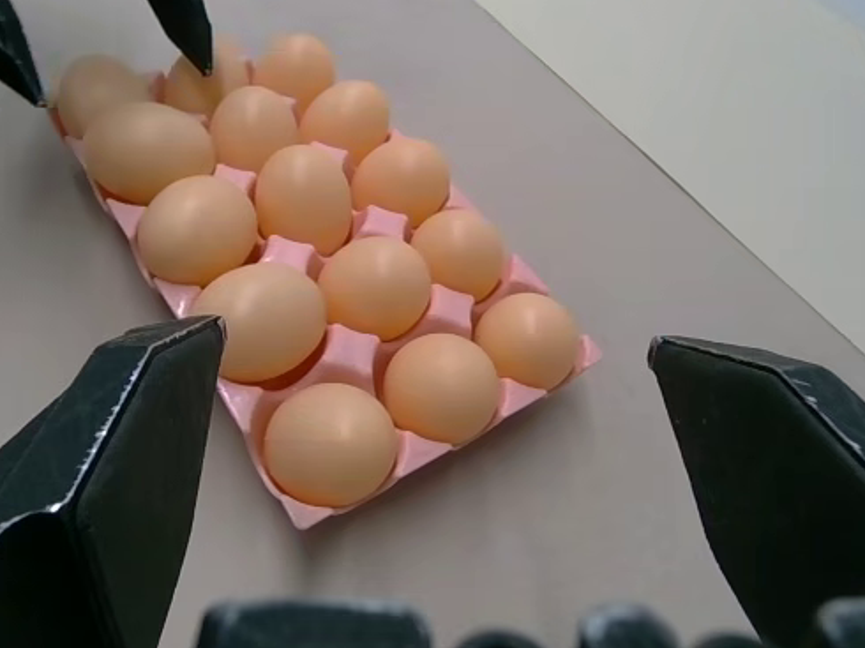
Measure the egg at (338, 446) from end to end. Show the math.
True span ≈ 4.1 cm
Edges: (268, 429), (394, 461)
Apparent span = √((394 − 268)² + (461 − 429)²) = 130 px
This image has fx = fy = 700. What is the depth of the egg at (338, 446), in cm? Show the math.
Depth = focal length × true span / apparent span = 700 × 4.1 / 130 = 22.1 cm
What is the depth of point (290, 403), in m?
0.22
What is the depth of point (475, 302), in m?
0.29
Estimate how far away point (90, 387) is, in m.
0.07
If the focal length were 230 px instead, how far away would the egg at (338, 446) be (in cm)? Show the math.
Depth = focal length × true span / apparent span = 230 × 4.1 / 130 = 7.3 cm
